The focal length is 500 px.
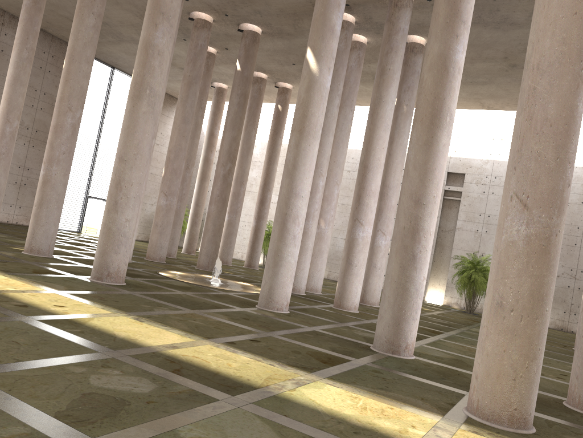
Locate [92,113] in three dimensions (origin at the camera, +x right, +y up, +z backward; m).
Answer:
(-12.14, 6.44, -30.79)

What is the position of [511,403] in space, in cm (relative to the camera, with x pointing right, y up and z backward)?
(270, -226, -619)

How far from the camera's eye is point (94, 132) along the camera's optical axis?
31074mm

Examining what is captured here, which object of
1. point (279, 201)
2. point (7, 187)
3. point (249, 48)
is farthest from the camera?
point (7, 187)

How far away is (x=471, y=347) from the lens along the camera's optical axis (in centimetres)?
1300

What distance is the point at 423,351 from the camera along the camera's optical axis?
10.8m

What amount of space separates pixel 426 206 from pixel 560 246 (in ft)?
11.5

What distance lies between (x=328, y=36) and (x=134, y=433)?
11.2 meters

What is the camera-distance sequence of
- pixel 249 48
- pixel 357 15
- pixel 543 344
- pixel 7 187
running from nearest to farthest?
pixel 543 344
pixel 357 15
pixel 249 48
pixel 7 187

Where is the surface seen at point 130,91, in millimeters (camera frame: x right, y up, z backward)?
(-3927, 3107, -12327)

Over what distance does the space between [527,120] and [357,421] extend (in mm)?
4336

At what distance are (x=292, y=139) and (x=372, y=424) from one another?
8724mm

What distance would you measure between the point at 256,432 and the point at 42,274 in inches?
350

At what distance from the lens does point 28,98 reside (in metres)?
26.9

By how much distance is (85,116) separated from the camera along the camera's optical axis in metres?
30.4

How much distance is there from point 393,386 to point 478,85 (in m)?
19.5

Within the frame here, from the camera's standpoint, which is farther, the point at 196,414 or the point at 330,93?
the point at 330,93

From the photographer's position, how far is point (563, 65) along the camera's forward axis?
6401 millimetres

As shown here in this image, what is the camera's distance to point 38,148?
27751mm

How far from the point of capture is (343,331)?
11.5m

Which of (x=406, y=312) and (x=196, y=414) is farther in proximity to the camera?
(x=406, y=312)

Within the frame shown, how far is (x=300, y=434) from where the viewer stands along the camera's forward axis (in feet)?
15.6

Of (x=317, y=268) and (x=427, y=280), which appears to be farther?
(x=427, y=280)
